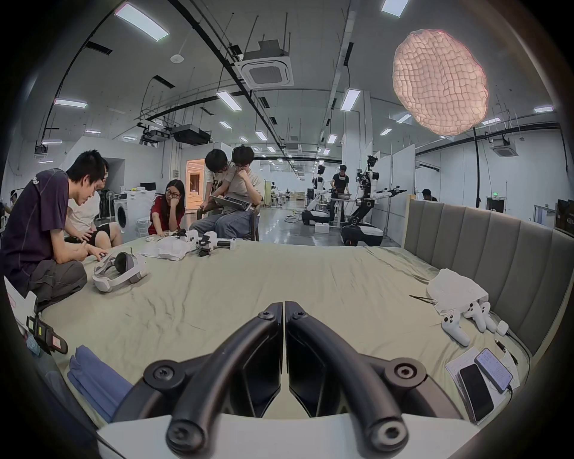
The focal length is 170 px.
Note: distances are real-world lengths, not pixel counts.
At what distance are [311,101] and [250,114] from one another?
2.548 metres

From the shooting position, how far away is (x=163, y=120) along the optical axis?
4.748 meters

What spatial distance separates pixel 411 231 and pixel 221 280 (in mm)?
1148

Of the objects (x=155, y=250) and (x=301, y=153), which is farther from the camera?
(x=301, y=153)

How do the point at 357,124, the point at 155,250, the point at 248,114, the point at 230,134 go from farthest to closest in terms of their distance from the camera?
the point at 230,134, the point at 248,114, the point at 357,124, the point at 155,250

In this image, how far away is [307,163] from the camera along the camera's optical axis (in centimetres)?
715.4

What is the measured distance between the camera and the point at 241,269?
0.694 meters

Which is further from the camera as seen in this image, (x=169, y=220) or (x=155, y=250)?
(x=169, y=220)

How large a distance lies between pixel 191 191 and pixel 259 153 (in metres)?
3.662

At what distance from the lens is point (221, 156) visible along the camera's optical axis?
4.759ft

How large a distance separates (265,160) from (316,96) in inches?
142.72

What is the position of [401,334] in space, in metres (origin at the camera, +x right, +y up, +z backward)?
(0.300, -0.275, -0.326)

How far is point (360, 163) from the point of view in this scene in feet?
17.634

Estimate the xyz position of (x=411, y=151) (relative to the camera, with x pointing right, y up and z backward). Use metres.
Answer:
(2.022, 1.281, -2.102)

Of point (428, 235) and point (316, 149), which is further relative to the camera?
point (316, 149)

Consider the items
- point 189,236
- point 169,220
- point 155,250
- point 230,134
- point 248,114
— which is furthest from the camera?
point 230,134

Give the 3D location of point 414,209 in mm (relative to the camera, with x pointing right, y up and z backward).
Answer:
(831, 137, -903)

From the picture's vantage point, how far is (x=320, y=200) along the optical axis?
174.29 inches

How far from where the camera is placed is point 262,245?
105.0 centimetres

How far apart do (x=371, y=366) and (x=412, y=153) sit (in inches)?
122.44

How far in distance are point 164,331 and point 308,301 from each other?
0.421 metres

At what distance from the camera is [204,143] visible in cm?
626.9

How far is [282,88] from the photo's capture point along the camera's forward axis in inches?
193.30
